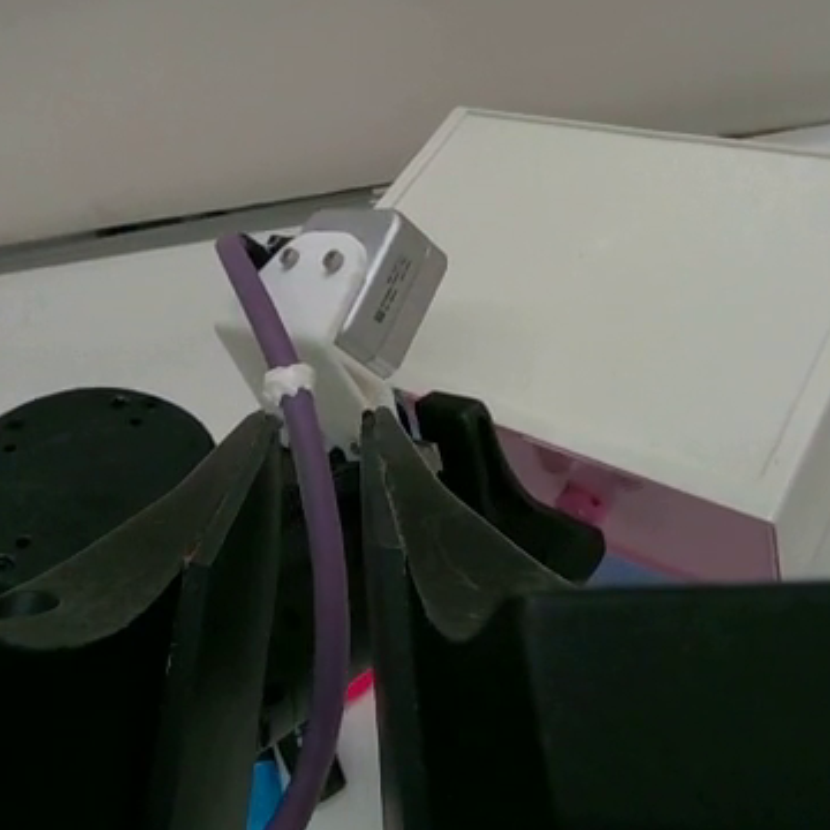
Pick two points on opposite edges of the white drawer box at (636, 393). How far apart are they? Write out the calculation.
Real span ≈ 18.7 cm
Edge pixels: (618, 554), (667, 135)
Span in the image = √((667 − 618)² + (554 − 135)²) = 422 px
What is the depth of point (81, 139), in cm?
77.6
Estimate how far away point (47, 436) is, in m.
0.18
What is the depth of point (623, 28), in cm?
61.8
